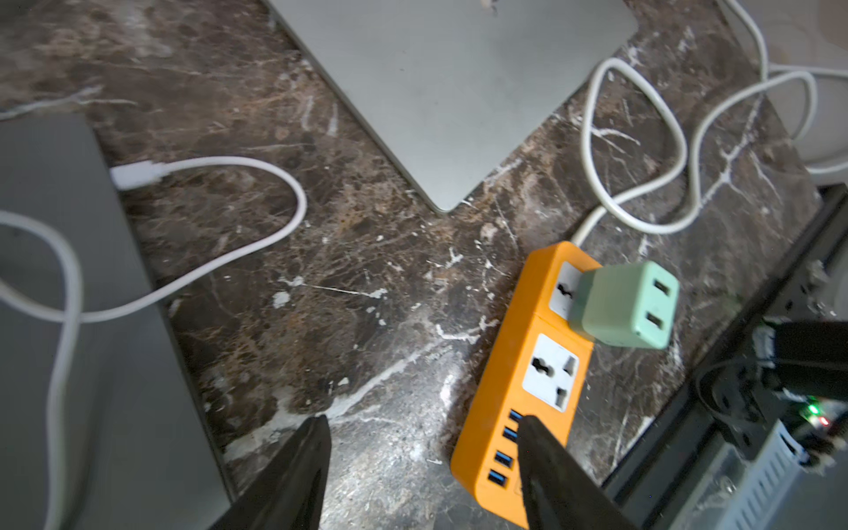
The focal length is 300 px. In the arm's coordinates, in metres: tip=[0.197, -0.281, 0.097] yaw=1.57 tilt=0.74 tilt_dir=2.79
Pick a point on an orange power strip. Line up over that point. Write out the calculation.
Orange power strip: at (514, 382)
Going straight down, the gripper lands at: (375, 387)
Offset right in the picture ≈ 0.076 m
Offset up in the picture ≈ 0.004 m
Picture right, in the arm's axes = (cos(yaw), sin(yaw)) = (cos(1.57), sin(1.57)) = (0.001, 1.000)
Picture up, in the arm's axes = (-sin(yaw), cos(yaw)) = (-1.000, 0.001)
Move = offset right * picture right + offset up * picture up = 0.076 * (0.001, 1.000) + 0.004 * (-1.000, 0.001) = (-0.004, 0.076) m
New position = tip + move = (0.197, -0.281) + (-0.004, 0.076) = (0.193, -0.205) m
Distance to move = sqrt((-0.004)^2 + 0.076^2) = 0.076 m
Lined up to begin with (within 0.02 m)? 0.076 >= 0.02, so no
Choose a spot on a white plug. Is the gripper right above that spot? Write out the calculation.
White plug: at (138, 173)
Going straight down, the gripper lands at: (375, 387)
Offset right in the picture ≈ -0.126 m
Offset up in the picture ≈ 0.104 m
Picture right, in the arm's axes = (cos(yaw), sin(yaw)) = (cos(1.57), sin(1.57)) = (0.001, 1.000)
Picture up, in the arm's axes = (-sin(yaw), cos(yaw)) = (-1.000, 0.001)
Move = offset right * picture right + offset up * picture up = -0.126 * (0.001, 1.000) + 0.104 * (-1.000, 0.001) = (-0.104, -0.126) m
New position = tip + move = (0.197, -0.281) + (-0.104, -0.126) = (0.093, -0.407) m
Distance to move = sqrt((-0.104)^2 + (-0.126)^2) = 0.163 m
Lined up (within 0.02 m)? 0.163 >= 0.02, so no
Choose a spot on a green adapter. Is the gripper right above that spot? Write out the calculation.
Green adapter: at (624, 305)
Going straight down, the gripper lands at: (375, 387)
Offset right in the picture ≈ 0.122 m
Offset up in the picture ≈ 0.043 m
Picture right, in the arm's axes = (cos(yaw), sin(yaw)) = (cos(1.57), sin(1.57)) = (0.001, 1.000)
Picture up, in the arm's axes = (-sin(yaw), cos(yaw)) = (-1.000, 0.001)
Move = offset right * picture right + offset up * picture up = 0.122 * (0.001, 1.000) + 0.043 * (-1.000, 0.001) = (-0.043, 0.122) m
New position = tip + move = (0.197, -0.281) + (-0.043, 0.122) = (0.154, -0.159) m
Distance to move = sqrt((-0.043)^2 + 0.122^2) = 0.129 m
Lined up (within 0.02 m)? 0.129 >= 0.02, so no
